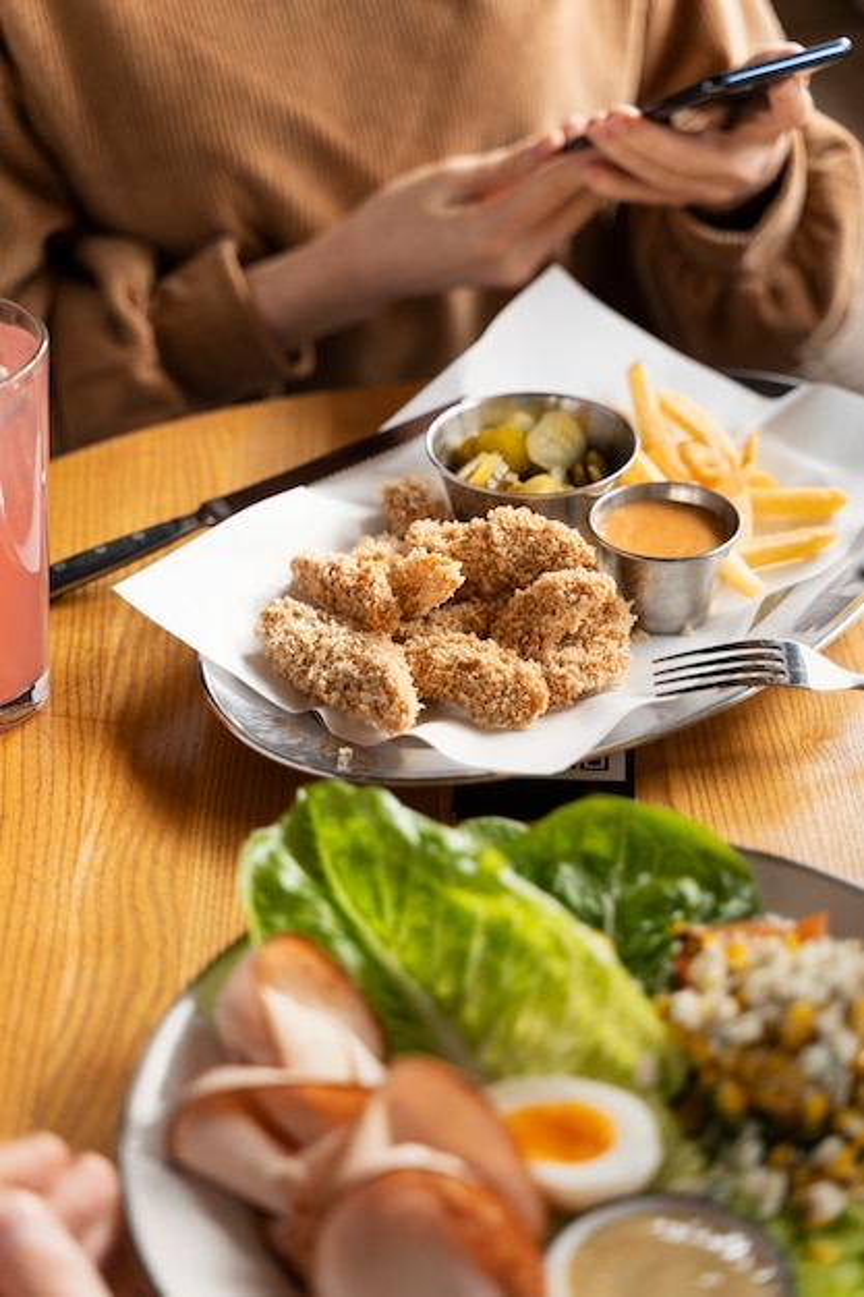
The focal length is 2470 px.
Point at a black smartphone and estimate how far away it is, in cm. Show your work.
Pixel: (732, 88)
Edge pixels: (564, 150), (850, 42)
Apparent span = sqrt((850 - 564)^2 + (150 - 42)^2) = 306 px
True span: about 13.6 cm
Depth = focal length * true span / apparent span = 2470 * 13.6 / 306 = 109.8 cm
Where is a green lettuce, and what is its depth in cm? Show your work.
Pixel: (452, 939)
Edge pixels: (266, 827), (680, 1080)
Apparent span = sqrt((680 - 266)^2 + (1080 - 827)^2) = 485 px
True span: about 14.5 cm
Depth = focal length * true span / apparent span = 2470 * 14.5 / 485 = 73.8 cm
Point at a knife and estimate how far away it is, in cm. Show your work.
Pixel: (228, 506)
Edge pixels: (50, 581), (448, 407)
Apparent span = sqrt((448 - 50)^2 + (581 - 407)^2) = 434 px
True span: about 17.8 cm
Depth = focal length * true span / apparent span = 2470 * 17.8 / 434 = 101.3 cm
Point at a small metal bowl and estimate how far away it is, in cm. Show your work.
Pixel: (535, 402)
Edge pixels: (429, 454), (635, 452)
Apparent span = sqrt((635 - 429)^2 + (454 - 452)^2) = 206 px
True span: about 8.6 cm
Depth = focal length * true span / apparent span = 2470 * 8.6 / 206 = 103.1 cm
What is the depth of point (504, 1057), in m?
0.721
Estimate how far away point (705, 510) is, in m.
0.994
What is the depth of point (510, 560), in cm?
94.3
